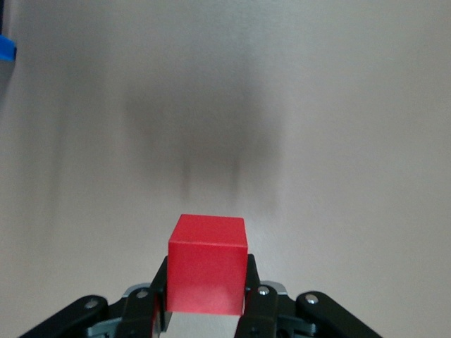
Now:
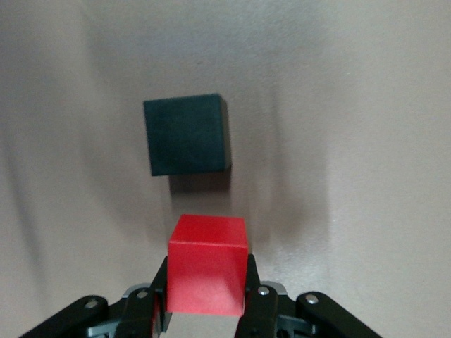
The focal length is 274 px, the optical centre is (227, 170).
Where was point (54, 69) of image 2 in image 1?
out of view
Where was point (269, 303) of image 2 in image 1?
on the gripper
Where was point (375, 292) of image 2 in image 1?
[293, 59]
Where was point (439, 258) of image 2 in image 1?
[332, 41]
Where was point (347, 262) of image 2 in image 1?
[277, 36]
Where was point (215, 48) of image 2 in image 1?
out of view
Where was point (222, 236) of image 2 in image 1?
moved
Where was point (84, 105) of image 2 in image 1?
out of view
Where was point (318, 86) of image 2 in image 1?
out of view
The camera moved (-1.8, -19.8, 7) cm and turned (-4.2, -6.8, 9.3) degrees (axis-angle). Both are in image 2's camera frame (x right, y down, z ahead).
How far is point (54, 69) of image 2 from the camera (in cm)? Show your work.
Same point in image 1: out of view, so can't triangulate
Depth: about 16.1 cm
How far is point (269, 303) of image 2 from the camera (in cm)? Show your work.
Same point in image 1: it moves with the camera, so can't triangulate
Depth: about 10.6 cm
